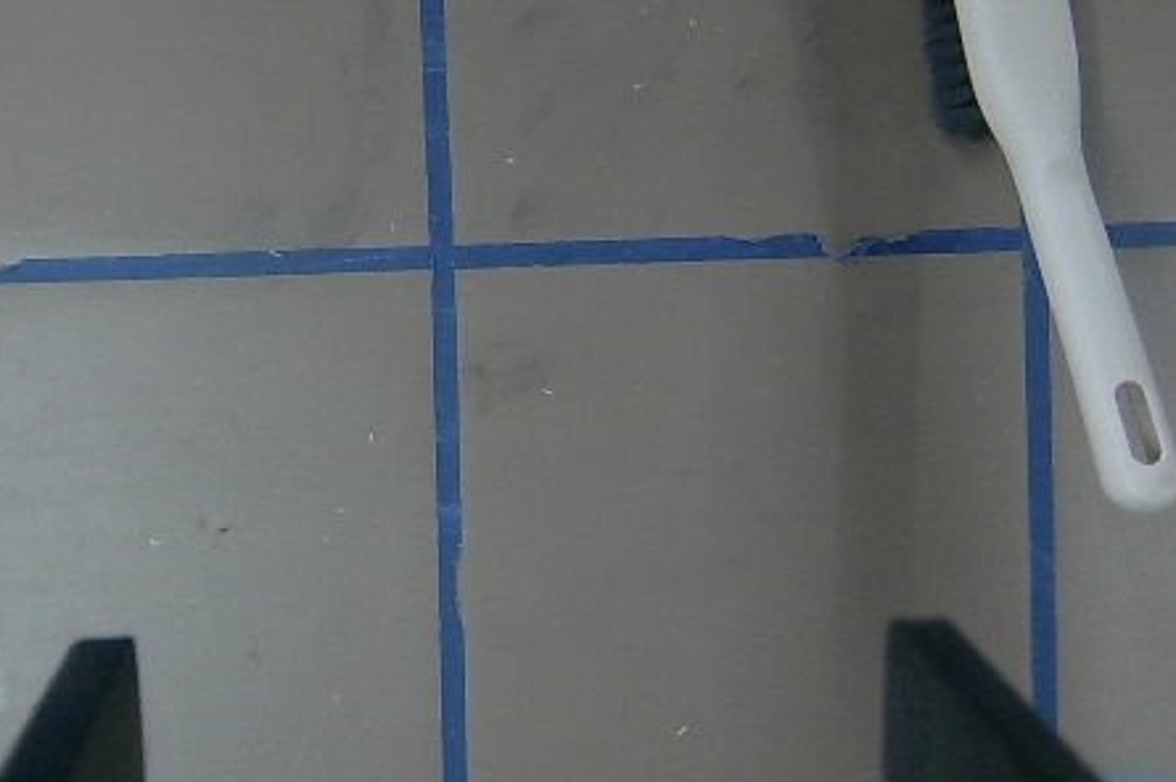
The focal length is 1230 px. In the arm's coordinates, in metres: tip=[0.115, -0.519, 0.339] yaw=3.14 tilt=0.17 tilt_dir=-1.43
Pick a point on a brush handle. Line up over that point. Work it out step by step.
Brush handle: at (1121, 402)
Where the gripper would land: (473, 412)
Gap right in the picture ≈ 0.216 m
Gap up in the picture ≈ 0.005 m
Picture right, in the arm's axes = (cos(yaw), sin(yaw)) = (cos(3.14), sin(3.14)) = (-1.000, 0.002)
Picture up, in the arm's axes = (-sin(yaw), cos(yaw)) = (-0.002, -1.000)
Move = gap right * picture right + gap up * picture up = 0.216 * (-1.000, 0.002) + 0.005 * (-0.002, -1.000) = (-0.216, -0.005) m
Goal = tip + move = (0.115, -0.519) + (-0.216, -0.005) = (-0.101, -0.524) m
Distance to move = sqrt((-0.216)^2 + (-0.005)^2) = 0.216 m
Lined up to begin with (within 0.02 m)? 0.216 >= 0.02, so no
